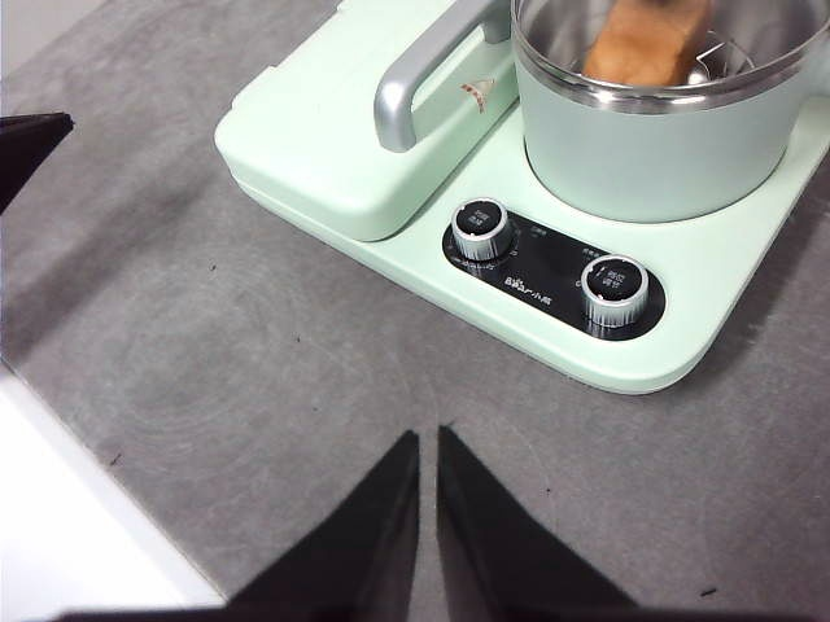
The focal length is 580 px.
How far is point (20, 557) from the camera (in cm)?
37.2
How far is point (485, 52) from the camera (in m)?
0.392
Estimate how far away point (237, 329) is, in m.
0.432
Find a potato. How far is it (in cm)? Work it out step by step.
Position in the image: (643, 38)
Opposite edges: (593, 43), (698, 43)
Size in the image = 698 − 593 = 105 px
Physical size ≈ 5.4 cm
Depth = focal length × physical size / size in the image = 580 × 5.4 / 105 = 29.8 cm
